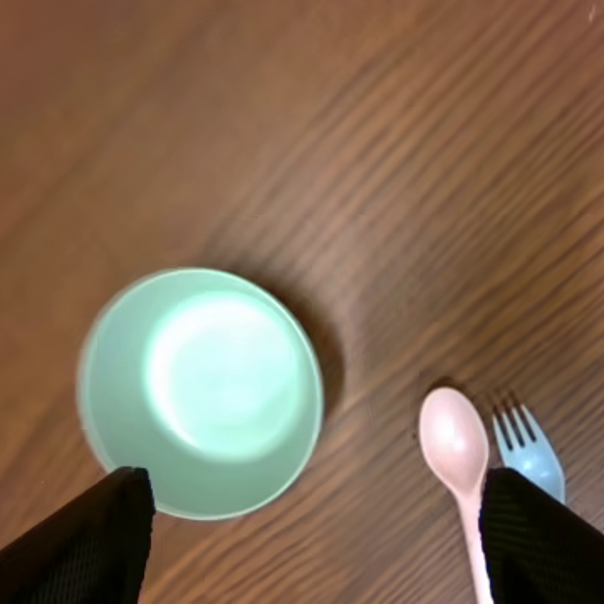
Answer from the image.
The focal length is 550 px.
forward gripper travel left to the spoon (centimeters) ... 15
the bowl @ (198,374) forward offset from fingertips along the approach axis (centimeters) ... 19
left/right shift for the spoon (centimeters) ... 7 right
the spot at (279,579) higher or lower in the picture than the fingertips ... lower
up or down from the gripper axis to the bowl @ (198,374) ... down
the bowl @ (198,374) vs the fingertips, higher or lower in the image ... higher
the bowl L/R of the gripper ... left
